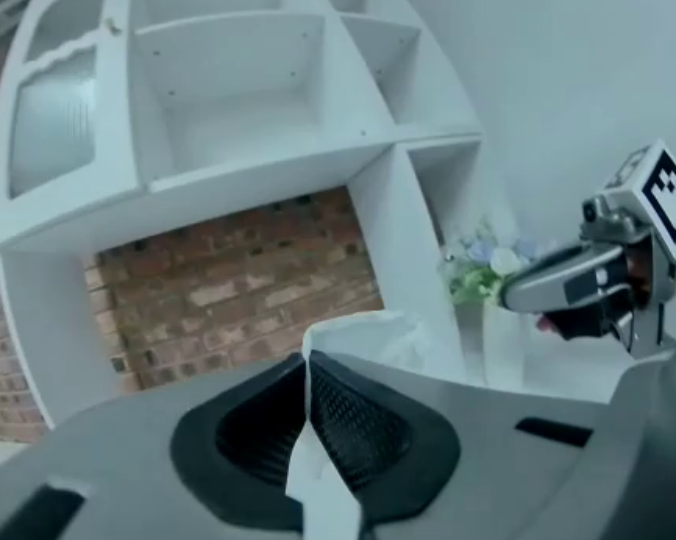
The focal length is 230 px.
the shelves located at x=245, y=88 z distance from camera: 45.1 cm.
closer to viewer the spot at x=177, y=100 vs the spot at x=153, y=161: The spot at x=153, y=161.
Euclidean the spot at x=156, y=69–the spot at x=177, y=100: 11.4 cm.
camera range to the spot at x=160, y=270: 47.0 cm.
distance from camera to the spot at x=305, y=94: 52.3 cm.
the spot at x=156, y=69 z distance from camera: 27.5 cm.
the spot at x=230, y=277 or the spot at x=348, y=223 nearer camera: The spot at x=230, y=277.
